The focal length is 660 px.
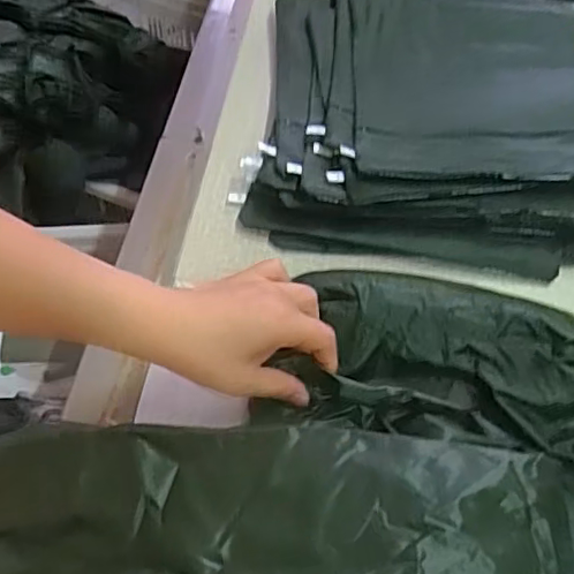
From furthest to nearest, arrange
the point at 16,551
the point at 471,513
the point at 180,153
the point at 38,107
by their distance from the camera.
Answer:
the point at 38,107 → the point at 180,153 → the point at 16,551 → the point at 471,513

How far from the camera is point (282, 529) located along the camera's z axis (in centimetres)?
36.1

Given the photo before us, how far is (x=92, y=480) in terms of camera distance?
391mm

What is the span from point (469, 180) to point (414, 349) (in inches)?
6.34

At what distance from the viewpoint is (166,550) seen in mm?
371

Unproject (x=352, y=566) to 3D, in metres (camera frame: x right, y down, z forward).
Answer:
(0.034, 0.146, 0.346)

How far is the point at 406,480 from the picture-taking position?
1.190 feet

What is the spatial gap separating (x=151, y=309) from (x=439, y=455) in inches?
7.32

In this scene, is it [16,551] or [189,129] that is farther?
[189,129]

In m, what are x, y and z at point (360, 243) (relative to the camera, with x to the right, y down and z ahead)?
(0.061, -0.036, 0.545)

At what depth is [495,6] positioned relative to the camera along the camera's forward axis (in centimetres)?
74.7

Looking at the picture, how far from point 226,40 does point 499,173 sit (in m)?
0.339

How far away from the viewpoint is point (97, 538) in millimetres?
391

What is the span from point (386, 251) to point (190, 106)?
0.248m

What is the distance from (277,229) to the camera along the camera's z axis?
0.546 meters

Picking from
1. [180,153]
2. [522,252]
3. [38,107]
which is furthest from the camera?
[38,107]

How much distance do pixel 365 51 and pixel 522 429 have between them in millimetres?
418

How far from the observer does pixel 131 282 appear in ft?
1.288

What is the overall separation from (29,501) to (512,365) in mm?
319

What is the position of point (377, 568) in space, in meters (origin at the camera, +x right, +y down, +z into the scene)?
(0.047, 0.146, 0.341)

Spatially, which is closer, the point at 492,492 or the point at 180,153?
the point at 492,492

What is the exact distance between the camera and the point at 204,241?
540 millimetres

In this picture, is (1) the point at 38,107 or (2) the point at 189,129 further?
(1) the point at 38,107
